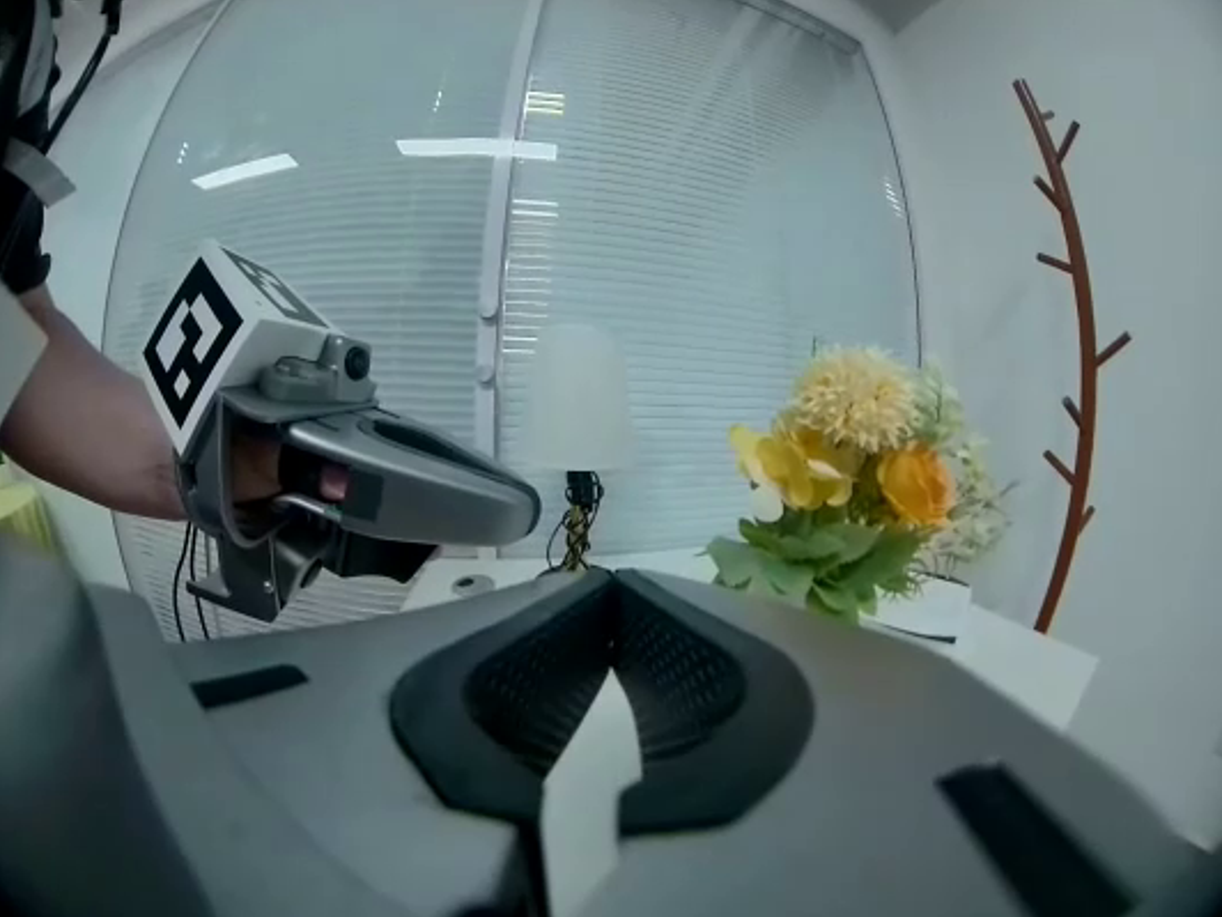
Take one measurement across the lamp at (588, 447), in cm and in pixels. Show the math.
Real size ~ 12.9 cm
Edges: (527, 447), (635, 447)
Size in the image = 635 - 527 = 108 px
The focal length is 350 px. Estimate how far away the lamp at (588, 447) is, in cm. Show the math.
Depth = focal length * real size / size in the image = 350 * 12.9 / 108 = 41.8 cm
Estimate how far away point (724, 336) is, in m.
0.656
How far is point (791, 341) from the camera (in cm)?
69.0
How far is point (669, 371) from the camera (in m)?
0.634
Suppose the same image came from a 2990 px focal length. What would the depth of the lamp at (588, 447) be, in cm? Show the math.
Depth = focal length * real size / size in the image = 2990 * 12.9 / 108 = 357.1 cm
